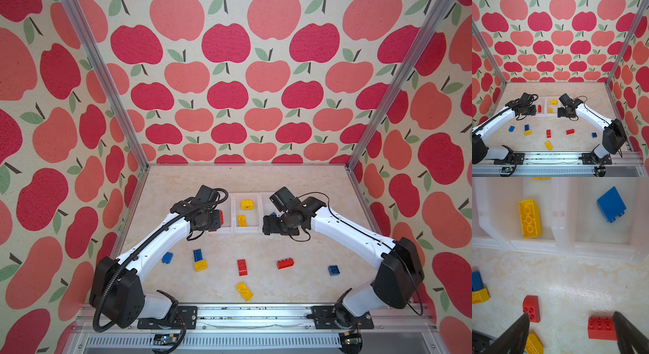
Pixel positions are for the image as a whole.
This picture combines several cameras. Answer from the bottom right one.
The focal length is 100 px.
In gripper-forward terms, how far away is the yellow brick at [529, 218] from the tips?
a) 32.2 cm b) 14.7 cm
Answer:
b) 14.7 cm
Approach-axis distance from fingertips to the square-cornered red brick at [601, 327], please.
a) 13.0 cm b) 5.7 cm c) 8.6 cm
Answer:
b) 5.7 cm
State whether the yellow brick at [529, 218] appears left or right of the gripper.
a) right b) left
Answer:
b) left
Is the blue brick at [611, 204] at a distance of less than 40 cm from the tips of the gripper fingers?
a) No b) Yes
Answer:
b) Yes
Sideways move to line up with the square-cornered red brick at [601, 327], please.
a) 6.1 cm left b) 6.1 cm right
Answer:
b) 6.1 cm right
